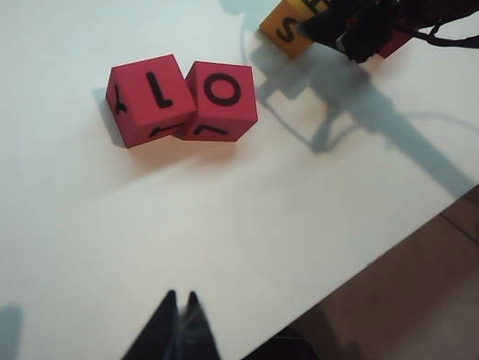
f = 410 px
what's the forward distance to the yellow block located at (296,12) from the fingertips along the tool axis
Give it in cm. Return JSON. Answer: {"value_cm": 33.4}
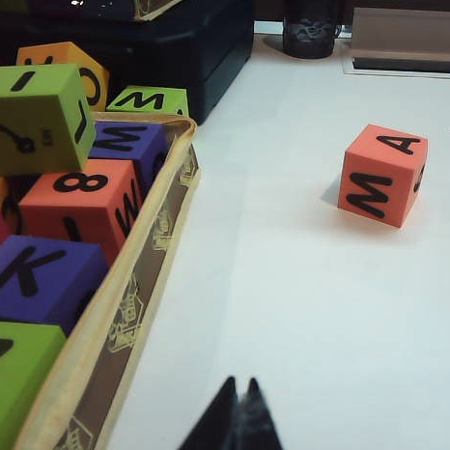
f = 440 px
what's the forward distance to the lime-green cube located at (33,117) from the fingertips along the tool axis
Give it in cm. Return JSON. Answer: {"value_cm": 18.2}
